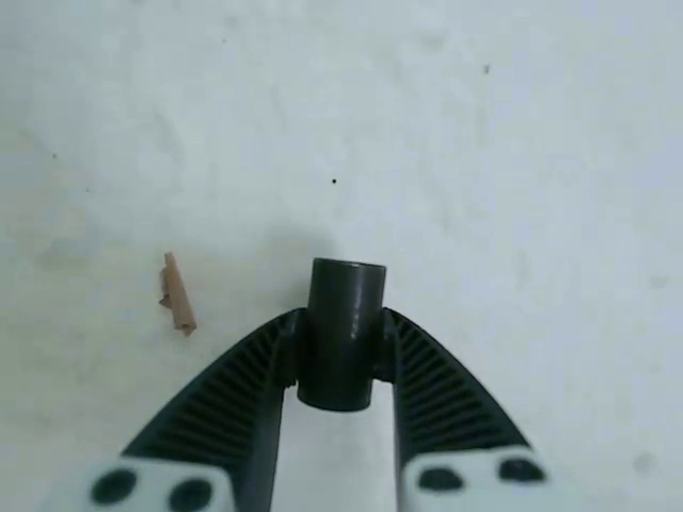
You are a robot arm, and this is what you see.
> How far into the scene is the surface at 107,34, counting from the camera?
12.3 centimetres
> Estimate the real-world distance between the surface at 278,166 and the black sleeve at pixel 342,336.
4.9 centimetres
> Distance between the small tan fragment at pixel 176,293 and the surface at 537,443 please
11.3 centimetres
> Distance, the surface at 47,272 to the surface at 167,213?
3.5 centimetres
